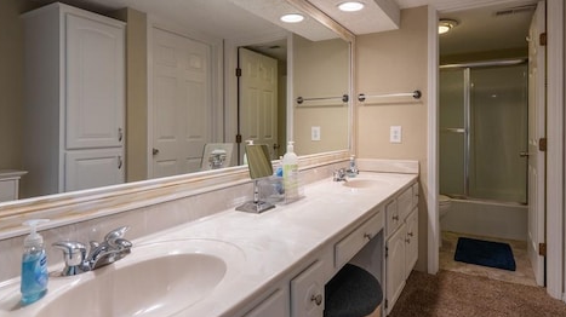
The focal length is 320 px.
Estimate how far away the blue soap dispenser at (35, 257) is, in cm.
65.8
